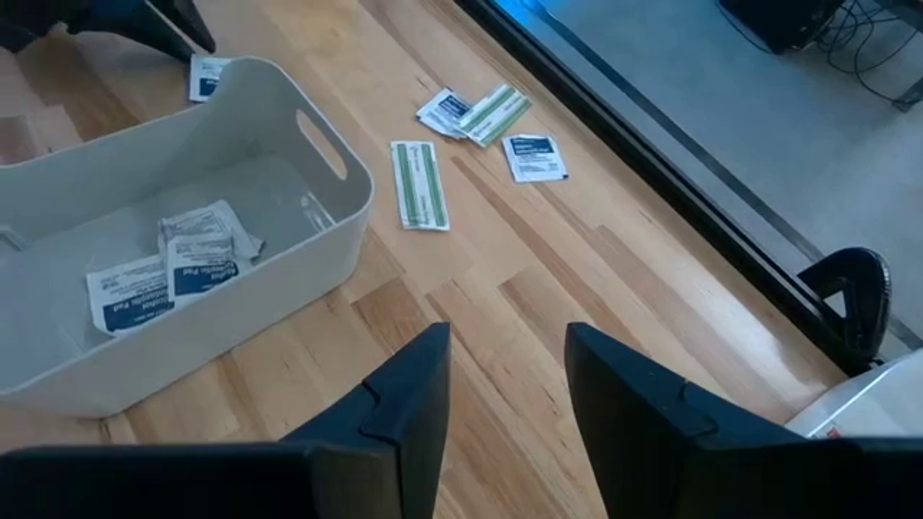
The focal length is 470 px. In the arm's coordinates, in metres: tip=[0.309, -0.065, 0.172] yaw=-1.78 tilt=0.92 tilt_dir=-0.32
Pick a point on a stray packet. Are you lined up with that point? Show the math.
Stray packet: at (130, 300)
Going straight down, the gripper lands at: (442, 464)
Offset right in the image ≈ -0.187 m
Offset up in the image ≈ 0.081 m
Image right, in the arm's axes = (cos(yaw), sin(yaw)) = (cos(-1.78), sin(-1.78)) = (-0.208, -0.978)
Image up, in the arm's axes = (-sin(yaw), cos(yaw)) = (0.978, -0.208)
Move = offset right × image right + offset up × image up = -0.187 × (-0.208, -0.978) + 0.081 × (0.978, -0.208) = (0.118, 0.166) m
New position = tip + move = (0.309, -0.065) + (0.118, 0.166) = (0.427, 0.101) m
Distance to move = √(0.118² + 0.166²) = 0.204 m
Lined up (within 0.02 m)? 0.204 ≥ 0.02, so no
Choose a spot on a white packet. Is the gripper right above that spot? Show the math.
White packet: at (206, 264)
Going straight down, the gripper lands at: (442, 464)
Offset right in the image ≈ -0.151 m
Offset up in the image ≈ 0.107 m
Image right, in the arm's axes = (cos(yaw), sin(yaw)) = (cos(-1.78), sin(-1.78)) = (-0.208, -0.978)
Image up, in the arm's axes = (-sin(yaw), cos(yaw)) = (0.978, -0.208)
Move = offset right × image right + offset up × image up = -0.151 × (-0.208, -0.978) + 0.107 × (0.978, -0.208) = (0.136, 0.125) m
New position = tip + move = (0.309, -0.065) + (0.136, 0.125) = (0.445, 0.060) m
Distance to move = √(0.136² + 0.125²) = 0.185 m
Lined up (within 0.02 m)? 0.185 ≥ 0.02, so no
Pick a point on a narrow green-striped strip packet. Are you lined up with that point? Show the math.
Narrow green-striped strip packet: at (421, 195)
Going straight down, the gripper lands at: (442, 464)
Offset right in the image ≈ -0.022 m
Offset up in the image ≈ 0.191 m
Image right, in the arm's axes = (cos(yaw), sin(yaw)) = (cos(-1.78), sin(-1.78)) = (-0.208, -0.978)
Image up, in the arm's axes = (-sin(yaw), cos(yaw)) = (0.978, -0.208)
Move = offset right × image right + offset up × image up = -0.022 × (-0.208, -0.978) + 0.191 × (0.978, -0.208) = (0.191, -0.018) m
New position = tip + move = (0.309, -0.065) + (0.191, -0.018) = (0.500, -0.083) m
Distance to move = √(0.191² + (-0.018)²) = 0.192 m
Lined up (within 0.02 m)? 0.192 ≥ 0.02, so no
